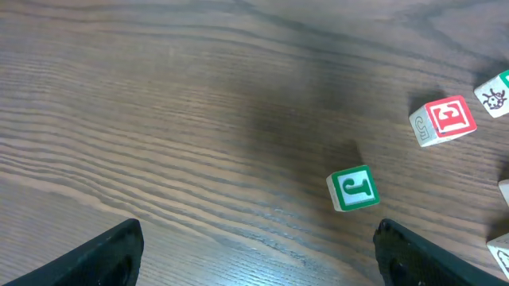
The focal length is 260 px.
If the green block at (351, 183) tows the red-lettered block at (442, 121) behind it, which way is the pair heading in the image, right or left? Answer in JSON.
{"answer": "left"}
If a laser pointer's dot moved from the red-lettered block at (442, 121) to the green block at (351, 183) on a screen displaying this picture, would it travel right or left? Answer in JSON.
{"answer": "left"}
